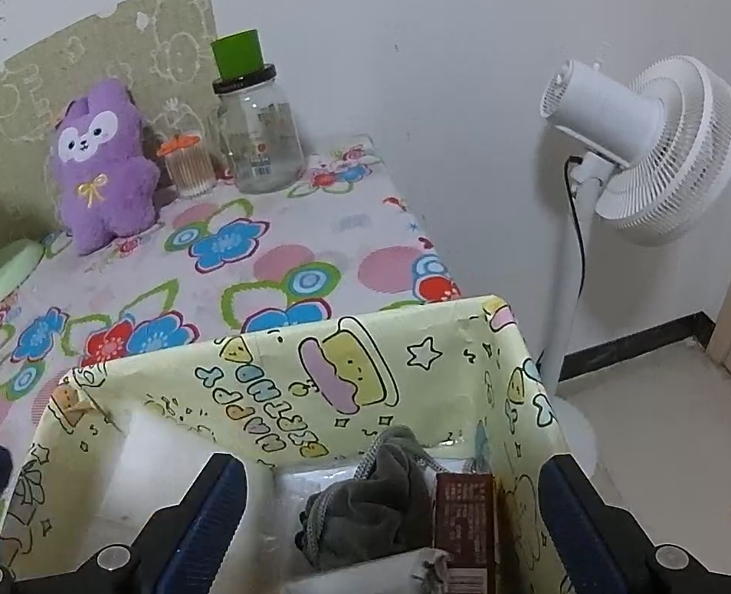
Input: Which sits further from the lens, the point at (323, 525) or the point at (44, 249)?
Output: point at (44, 249)
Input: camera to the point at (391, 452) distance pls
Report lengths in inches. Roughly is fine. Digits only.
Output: 7
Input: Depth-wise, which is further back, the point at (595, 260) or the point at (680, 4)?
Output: point at (595, 260)
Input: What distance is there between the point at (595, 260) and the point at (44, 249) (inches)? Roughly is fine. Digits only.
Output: 39
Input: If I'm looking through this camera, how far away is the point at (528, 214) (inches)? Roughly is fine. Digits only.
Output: 31
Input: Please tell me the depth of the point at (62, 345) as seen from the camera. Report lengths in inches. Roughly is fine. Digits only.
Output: 15
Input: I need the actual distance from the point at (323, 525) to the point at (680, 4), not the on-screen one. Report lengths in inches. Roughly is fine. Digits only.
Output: 36
